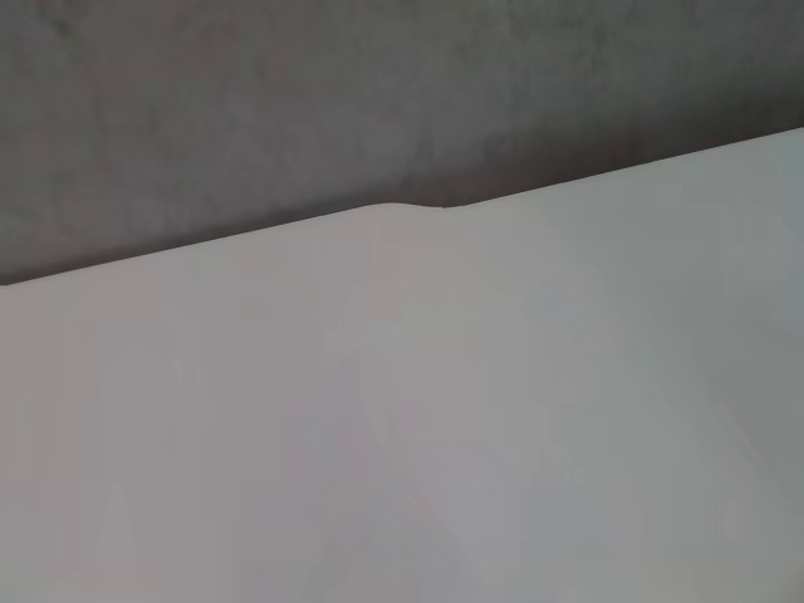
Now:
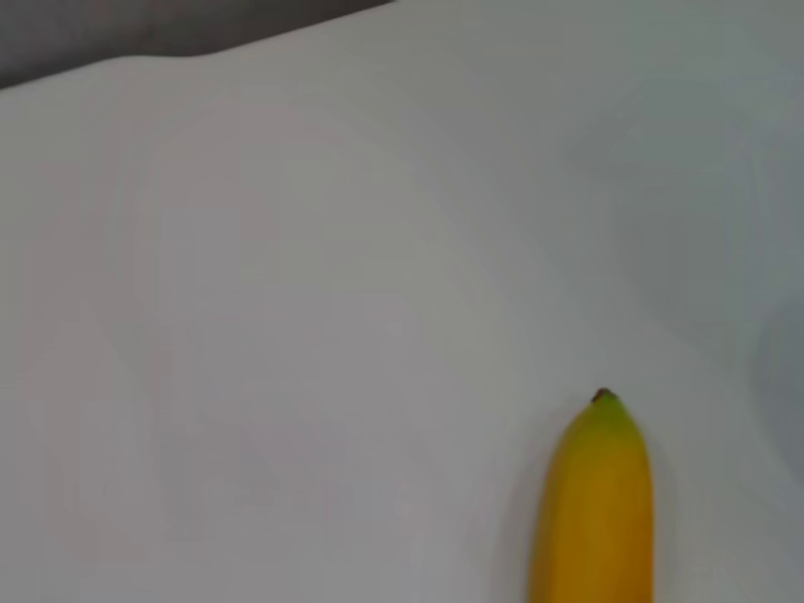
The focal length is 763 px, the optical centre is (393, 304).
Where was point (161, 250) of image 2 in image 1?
[421, 387]
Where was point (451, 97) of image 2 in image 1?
[675, 271]
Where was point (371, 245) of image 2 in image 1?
[609, 403]
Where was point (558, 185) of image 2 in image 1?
[784, 365]
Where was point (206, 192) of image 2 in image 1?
[457, 339]
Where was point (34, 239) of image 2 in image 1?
[313, 366]
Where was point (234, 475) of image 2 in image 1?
out of view
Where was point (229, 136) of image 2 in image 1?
[473, 289]
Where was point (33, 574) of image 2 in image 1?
out of view
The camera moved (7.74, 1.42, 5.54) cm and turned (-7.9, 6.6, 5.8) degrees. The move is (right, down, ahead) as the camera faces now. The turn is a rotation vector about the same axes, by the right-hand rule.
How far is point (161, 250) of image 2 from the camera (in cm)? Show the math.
Same point in image 1: (421, 387)
Lens distortion: small
Corrected for the turn = (421, 387) rotated by (7.9, -6.6, -5.8) degrees = (336, 283)
Disparity in x = 336 − 161 = 175 px
Pixels from centre = 336 − 393 = -57 px
Depth = (focal length × move right − pixels from centre × move ahead) ÷ disparity = (763 × 7.74 − (-57) × 5.54) ÷ 175 = (5905.62 − (-315.78)) ÷ 175 = 6221.4 ÷ 175 = 35.6 cm
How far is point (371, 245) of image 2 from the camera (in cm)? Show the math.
Same point in image 1: (609, 403)
Lens distortion: small
Corrected for the turn = (609, 403) rotated by (7.9, -6.6, -5.8) degrees = (519, 279)
Disparity in x = 519 − 371 = 148 px
Pixels from centre = 519 − 393 = 126 px
Depth = (focal length × move right − pixels from centre × move ahead) ÷ disparity = (763 × 7.74 − 126 × 5.54) ÷ 148 = (5905.62 − 698.04) ÷ 148 = 5207.58 ÷ 148 = 35.2 cm
